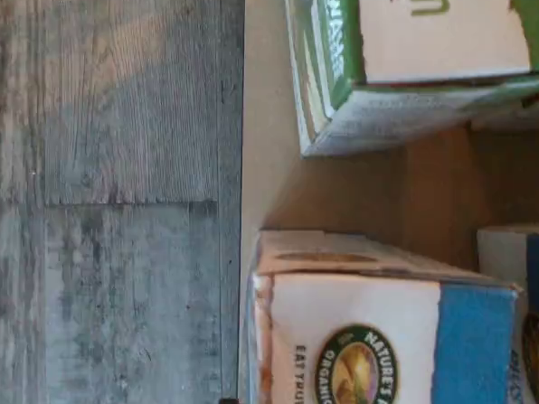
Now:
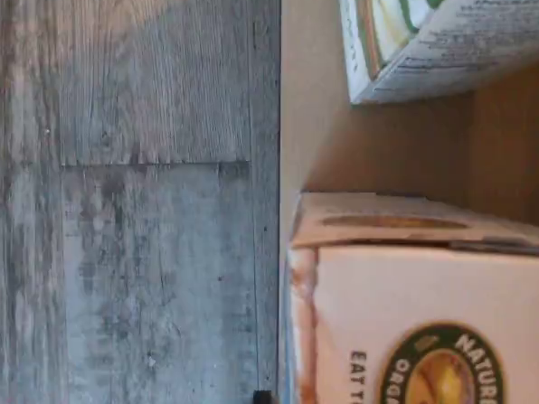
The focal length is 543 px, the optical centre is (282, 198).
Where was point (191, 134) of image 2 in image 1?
[164, 176]
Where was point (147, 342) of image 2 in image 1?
[120, 366]
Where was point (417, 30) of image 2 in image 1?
[330, 119]
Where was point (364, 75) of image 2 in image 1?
[307, 137]
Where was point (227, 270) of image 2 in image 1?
[195, 299]
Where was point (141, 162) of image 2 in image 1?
[119, 201]
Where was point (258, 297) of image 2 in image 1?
[222, 324]
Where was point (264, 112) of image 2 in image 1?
[230, 158]
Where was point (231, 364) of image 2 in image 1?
[197, 386]
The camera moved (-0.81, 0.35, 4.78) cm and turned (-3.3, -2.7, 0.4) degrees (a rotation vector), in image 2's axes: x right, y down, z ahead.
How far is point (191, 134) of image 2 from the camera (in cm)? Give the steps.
Same point in image 1: (164, 176)
Lens distortion: small
Without the rotation = (164, 176) rotated by (3.3, 2.7, -0.4) degrees = (190, 146)
Shift in y = 146 − 134 = 12 px
Pixels from centre = 146 − 198 = -52 px
Depth = (focal length × move down − pixels from centre × move ahead) / shift = (543 × 0.35 − (-52) × 4.78) / 12 = (190.05 − (-248.56)) / 12 = 438.61 / 12 = 36.6 cm
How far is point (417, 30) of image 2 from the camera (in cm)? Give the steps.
Same point in image 1: (330, 119)
Lens distortion: small
Without the rotation = (330, 119) rotated by (3.3, 2.7, -0.4) degrees = (356, 86)
Shift in x = 356 − 417 = -61 px
Pixels from centre = 356 − 282 = 74 px
Depth = (focal length × move right − pixels from centre × move ahead) / shift = (543 × (-0.81) − 74 × 4.78) / (-61) = (-439.83 − 353.72) / (-61) = -793.55 / (-61) = 13.0 cm
